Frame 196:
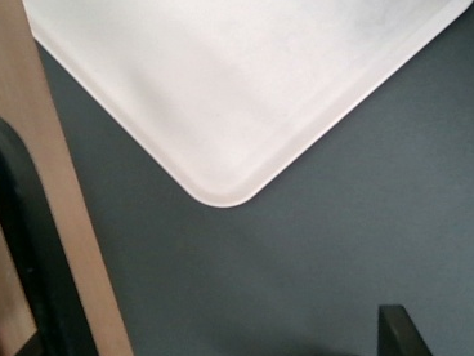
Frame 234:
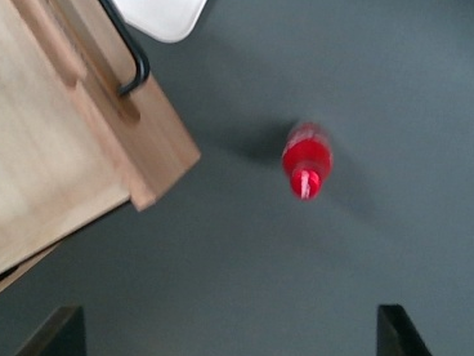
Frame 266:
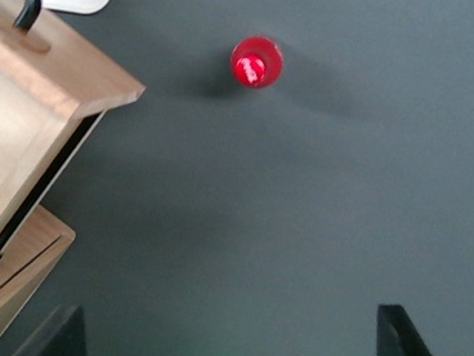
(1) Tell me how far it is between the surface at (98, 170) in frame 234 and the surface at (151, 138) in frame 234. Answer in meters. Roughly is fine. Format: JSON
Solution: {"result_m": 0.08}
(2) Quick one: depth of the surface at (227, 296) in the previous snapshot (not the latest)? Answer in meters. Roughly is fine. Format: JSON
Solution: {"result_m": 0.70}
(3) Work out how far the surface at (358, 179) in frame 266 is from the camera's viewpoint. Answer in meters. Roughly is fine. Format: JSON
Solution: {"result_m": 0.63}
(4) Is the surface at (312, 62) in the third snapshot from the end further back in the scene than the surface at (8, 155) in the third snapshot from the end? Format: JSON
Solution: {"result": true}
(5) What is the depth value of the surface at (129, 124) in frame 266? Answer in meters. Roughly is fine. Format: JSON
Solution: {"result_m": 0.64}
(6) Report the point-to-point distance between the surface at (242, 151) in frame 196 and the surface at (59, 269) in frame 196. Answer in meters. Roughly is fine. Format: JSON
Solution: {"result_m": 0.27}
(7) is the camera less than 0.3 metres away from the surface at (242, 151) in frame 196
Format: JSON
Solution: {"result": false}
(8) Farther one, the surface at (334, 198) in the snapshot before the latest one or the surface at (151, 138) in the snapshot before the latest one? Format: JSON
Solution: {"result": "surface at (334, 198) in the snapshot before the latest one"}
